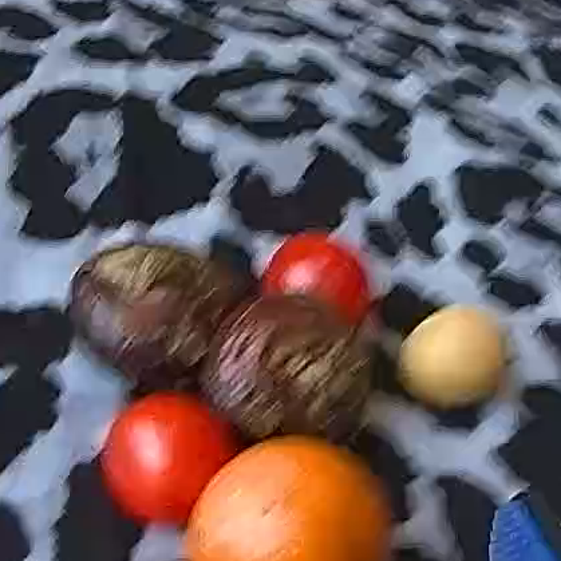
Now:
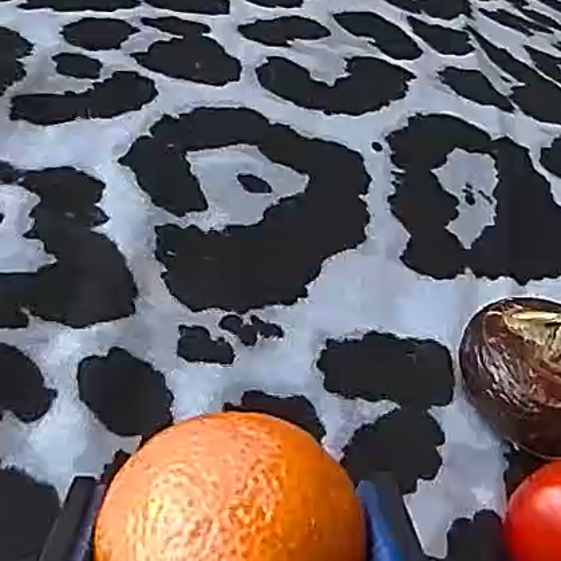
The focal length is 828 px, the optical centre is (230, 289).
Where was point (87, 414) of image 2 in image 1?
out of view
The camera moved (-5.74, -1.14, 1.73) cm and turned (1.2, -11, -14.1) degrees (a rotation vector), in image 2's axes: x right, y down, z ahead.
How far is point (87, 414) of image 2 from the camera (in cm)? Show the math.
Match in image 1: out of view, so can't triangulate
Estimated depth ≈ 16.5 cm
